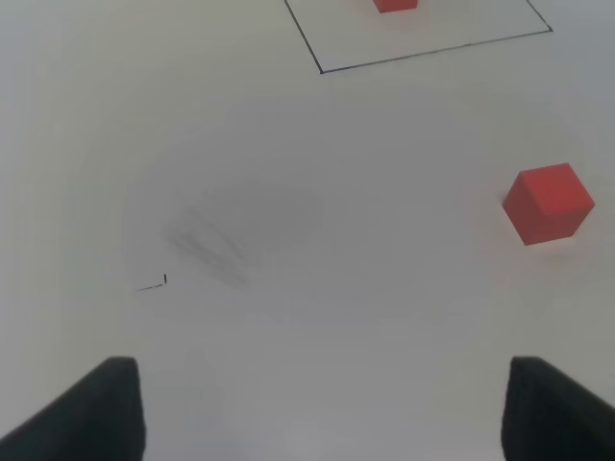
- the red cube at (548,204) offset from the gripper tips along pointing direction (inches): 11.1
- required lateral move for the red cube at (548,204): right
